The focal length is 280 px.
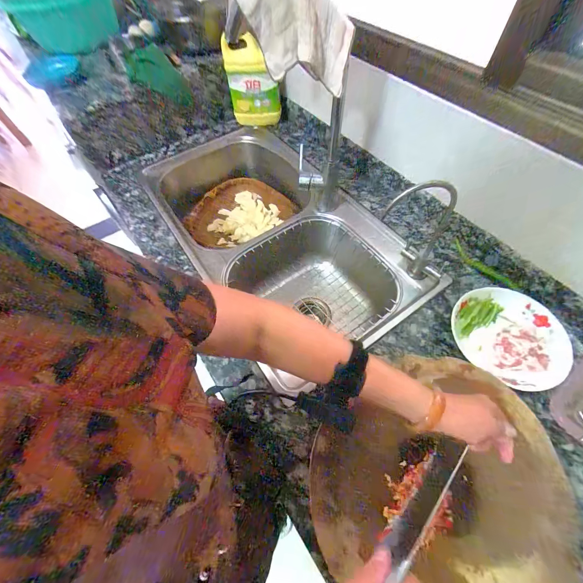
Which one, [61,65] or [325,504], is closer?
[325,504]

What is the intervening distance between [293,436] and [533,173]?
0.663m

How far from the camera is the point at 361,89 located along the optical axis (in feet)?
1.886

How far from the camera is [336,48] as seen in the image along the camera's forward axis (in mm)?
505

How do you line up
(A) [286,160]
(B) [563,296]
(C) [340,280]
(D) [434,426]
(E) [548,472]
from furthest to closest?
(A) [286,160]
(C) [340,280]
(B) [563,296]
(E) [548,472]
(D) [434,426]

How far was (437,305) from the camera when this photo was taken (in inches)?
21.70

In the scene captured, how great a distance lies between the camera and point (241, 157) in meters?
0.954

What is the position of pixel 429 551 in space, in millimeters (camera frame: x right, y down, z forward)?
(164, 309, 323)

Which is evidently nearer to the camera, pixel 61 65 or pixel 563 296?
pixel 563 296

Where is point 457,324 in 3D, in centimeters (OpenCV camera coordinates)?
(30.7, 6.1, 50.6)

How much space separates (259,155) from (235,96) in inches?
7.14

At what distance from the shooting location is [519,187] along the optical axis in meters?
0.579

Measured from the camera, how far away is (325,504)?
14.72 inches

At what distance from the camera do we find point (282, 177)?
93.5 centimetres

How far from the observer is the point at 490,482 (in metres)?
0.354

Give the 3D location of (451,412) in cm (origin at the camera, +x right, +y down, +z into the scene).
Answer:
(18.1, 13.6, 30.7)

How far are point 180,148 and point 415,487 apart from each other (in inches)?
40.07

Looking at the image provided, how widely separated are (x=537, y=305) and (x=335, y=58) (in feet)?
1.884

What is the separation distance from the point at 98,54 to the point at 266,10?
0.628 metres

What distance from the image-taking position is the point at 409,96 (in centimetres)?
53.4

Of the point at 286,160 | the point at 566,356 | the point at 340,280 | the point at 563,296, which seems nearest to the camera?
the point at 566,356

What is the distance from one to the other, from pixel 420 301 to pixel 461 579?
1.342ft

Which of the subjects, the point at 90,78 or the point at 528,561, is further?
the point at 90,78
